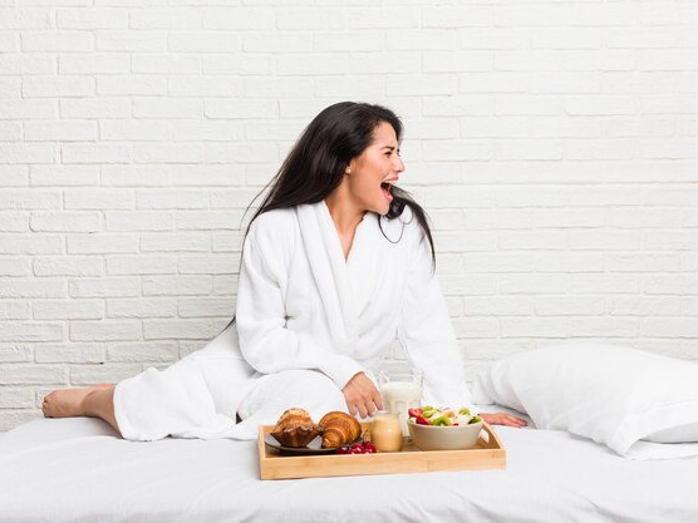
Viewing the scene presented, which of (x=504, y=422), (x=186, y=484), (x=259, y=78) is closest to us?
(x=186, y=484)

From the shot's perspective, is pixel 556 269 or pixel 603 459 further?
pixel 556 269

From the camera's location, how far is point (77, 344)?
10.8ft

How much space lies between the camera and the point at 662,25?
323 centimetres

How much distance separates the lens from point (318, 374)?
249cm

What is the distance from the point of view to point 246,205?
3258 millimetres

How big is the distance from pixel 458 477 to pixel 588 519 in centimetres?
26

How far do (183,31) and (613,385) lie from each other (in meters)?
1.92

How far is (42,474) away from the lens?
6.23 feet

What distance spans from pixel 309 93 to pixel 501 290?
3.19ft

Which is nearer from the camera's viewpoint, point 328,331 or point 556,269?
point 328,331

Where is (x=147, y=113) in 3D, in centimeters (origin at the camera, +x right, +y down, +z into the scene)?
(-70, -52, 323)

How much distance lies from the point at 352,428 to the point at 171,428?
0.51 m

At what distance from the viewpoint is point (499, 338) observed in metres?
3.30

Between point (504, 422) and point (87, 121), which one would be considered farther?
point (87, 121)

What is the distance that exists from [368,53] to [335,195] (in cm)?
68

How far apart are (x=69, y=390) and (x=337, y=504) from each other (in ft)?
3.84

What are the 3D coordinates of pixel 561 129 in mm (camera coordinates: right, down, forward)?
(749, -464, 3244)

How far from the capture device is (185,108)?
10.6ft

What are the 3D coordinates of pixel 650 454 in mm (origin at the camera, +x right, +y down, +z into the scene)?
(649, 416, 1978)

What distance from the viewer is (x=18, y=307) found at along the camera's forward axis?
328 cm

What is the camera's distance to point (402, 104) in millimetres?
3233

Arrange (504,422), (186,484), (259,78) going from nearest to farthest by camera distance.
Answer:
(186,484), (504,422), (259,78)
